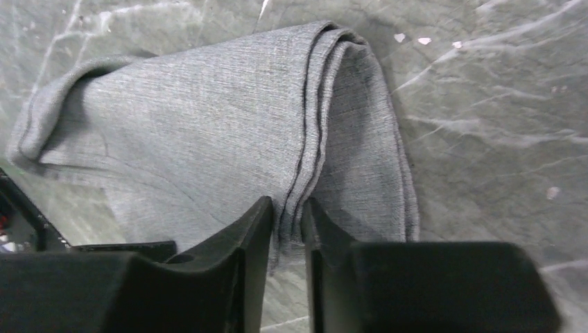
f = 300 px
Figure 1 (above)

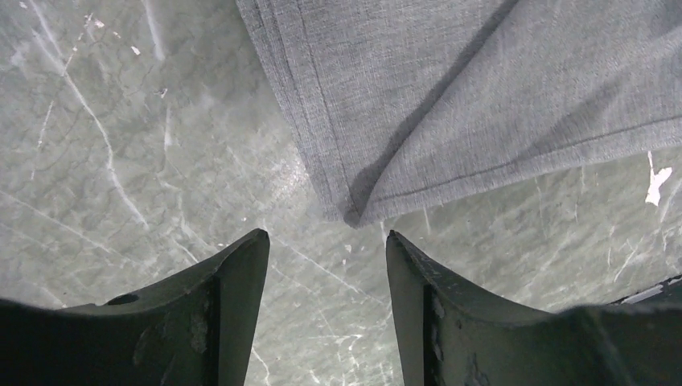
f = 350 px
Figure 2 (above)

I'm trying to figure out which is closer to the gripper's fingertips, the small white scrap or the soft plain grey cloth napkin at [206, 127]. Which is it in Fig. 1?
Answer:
soft plain grey cloth napkin
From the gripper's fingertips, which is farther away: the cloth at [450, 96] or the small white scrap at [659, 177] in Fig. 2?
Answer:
small white scrap
